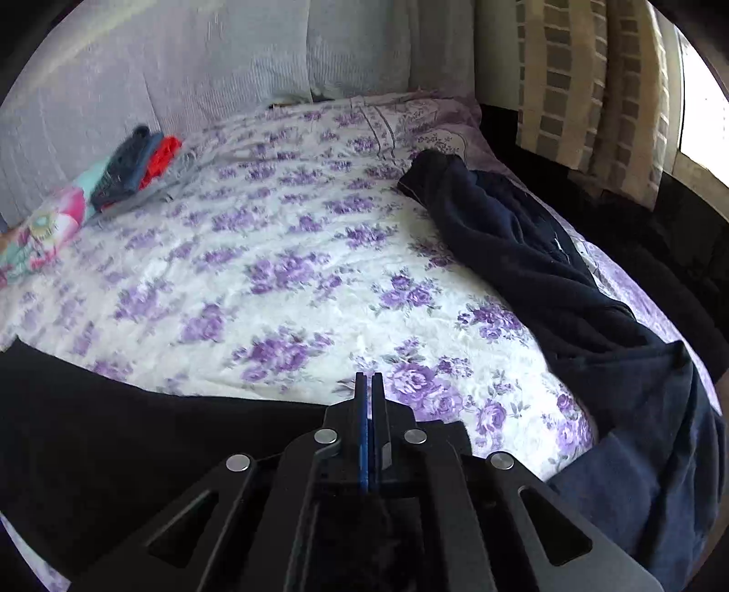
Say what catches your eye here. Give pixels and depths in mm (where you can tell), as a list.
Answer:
- pants (137, 437)
- dark navy garment (547, 283): 176 mm
- curtain (583, 91)

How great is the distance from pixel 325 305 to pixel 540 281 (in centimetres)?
16.4

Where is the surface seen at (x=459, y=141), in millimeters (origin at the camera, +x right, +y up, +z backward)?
(191, 347, -474)

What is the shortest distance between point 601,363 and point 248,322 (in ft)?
0.830

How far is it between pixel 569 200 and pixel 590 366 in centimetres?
40.9

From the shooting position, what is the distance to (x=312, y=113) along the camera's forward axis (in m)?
0.518

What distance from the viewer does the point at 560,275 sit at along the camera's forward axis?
181 millimetres

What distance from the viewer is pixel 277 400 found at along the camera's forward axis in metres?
0.146

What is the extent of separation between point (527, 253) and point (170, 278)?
340 mm

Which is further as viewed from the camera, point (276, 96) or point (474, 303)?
point (276, 96)

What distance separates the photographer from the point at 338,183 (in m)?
0.418

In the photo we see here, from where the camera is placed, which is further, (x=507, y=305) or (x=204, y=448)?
(x=507, y=305)

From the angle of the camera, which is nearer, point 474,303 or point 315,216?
point 474,303

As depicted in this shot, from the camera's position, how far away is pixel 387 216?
321 mm

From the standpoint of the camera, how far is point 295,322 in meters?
0.193

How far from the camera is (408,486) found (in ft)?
0.210

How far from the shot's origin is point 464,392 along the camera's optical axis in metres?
0.149

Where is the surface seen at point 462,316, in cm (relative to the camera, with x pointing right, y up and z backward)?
(7.0, -0.4, -19.5)
